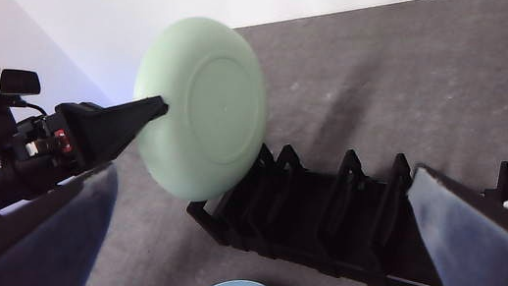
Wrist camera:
[request] distance from fingertips to the green plate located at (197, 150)? Use cm. Return JSON.
[reply] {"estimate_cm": 29.0}
